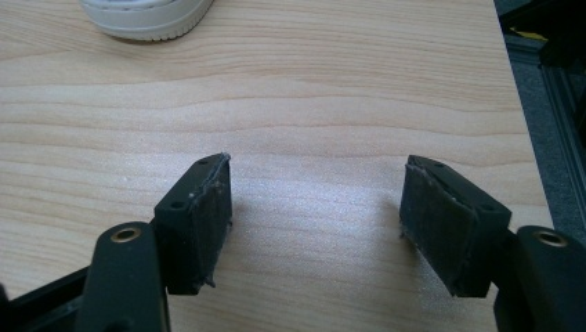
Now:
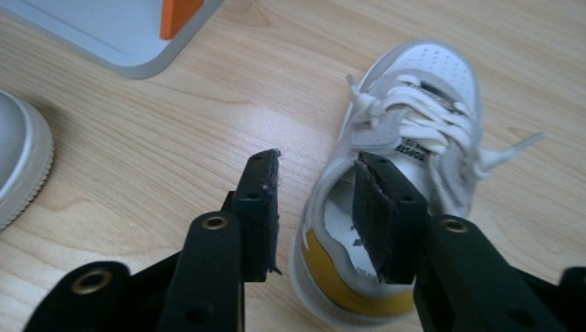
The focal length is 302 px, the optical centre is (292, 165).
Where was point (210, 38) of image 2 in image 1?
out of view
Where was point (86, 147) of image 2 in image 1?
out of view
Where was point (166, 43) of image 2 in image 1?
out of view
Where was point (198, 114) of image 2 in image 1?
out of view
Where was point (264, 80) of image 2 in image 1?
out of view
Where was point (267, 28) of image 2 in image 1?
out of view
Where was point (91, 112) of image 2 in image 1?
out of view
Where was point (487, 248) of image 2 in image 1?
on the gripper
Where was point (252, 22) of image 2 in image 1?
out of view
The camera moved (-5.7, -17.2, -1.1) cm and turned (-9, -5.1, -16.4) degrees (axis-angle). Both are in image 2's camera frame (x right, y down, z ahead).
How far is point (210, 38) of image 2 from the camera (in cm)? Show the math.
Match in image 1: out of view, so can't triangulate
Depth by eye ≈ 20.5 cm
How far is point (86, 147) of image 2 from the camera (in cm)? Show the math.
Match in image 1: out of view, so can't triangulate
Depth by eye ≈ 17.6 cm
